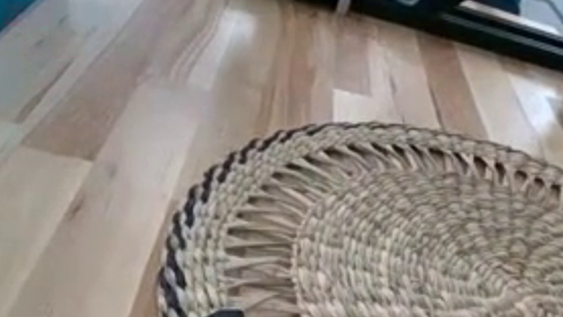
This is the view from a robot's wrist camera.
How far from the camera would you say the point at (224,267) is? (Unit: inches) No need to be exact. 13 inches
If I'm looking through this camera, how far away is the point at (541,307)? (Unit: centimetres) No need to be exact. 34 centimetres
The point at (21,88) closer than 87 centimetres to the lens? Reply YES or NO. YES
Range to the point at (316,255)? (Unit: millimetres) 342 millimetres
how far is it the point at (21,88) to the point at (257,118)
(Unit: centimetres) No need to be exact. 14 centimetres
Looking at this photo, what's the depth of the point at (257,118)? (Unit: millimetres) 470 millimetres
